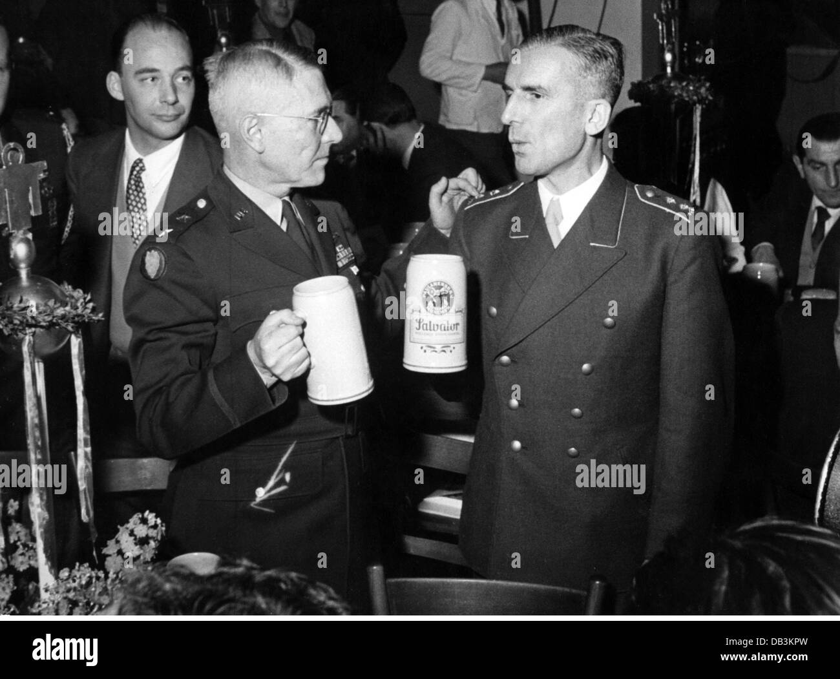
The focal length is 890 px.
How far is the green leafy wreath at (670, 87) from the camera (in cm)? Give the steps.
Endpoints: (628, 90), (714, 92)
Real size ≈ 34.5 cm
Size in pixels = √((714 - 628)² + (92 - 90)²) = 86 px
Depth = focal length · real size / size in pixels = 890 · 34.5 / 86 = 357.0 cm
